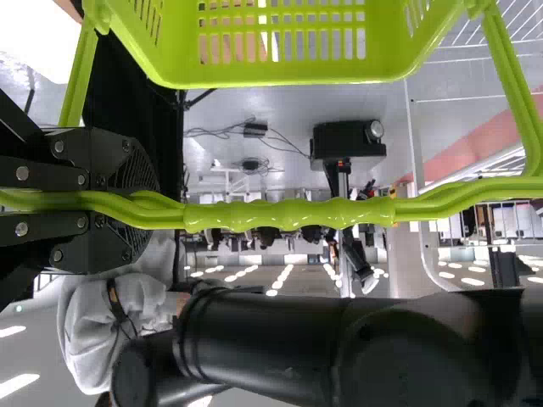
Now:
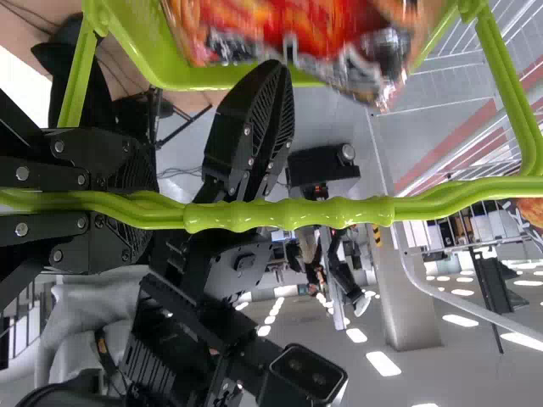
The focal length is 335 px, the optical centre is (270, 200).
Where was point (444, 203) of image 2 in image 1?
moved
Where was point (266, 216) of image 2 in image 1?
moved
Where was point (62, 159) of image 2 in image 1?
on the gripper
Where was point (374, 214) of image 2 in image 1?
moved
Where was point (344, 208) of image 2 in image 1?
moved
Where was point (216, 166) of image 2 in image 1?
moved
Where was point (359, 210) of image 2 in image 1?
moved
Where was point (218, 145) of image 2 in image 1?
moved
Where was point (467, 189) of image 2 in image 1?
moved
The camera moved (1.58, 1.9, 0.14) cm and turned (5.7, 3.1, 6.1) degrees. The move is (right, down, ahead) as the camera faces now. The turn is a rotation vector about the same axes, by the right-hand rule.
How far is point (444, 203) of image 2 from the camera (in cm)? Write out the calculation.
Same point in image 1: it moved, so can't triangulate
Depth ≈ 15.2 cm
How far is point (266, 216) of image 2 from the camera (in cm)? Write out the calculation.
Same point in image 1: it moved, so can't triangulate
Depth ≈ 15.1 cm
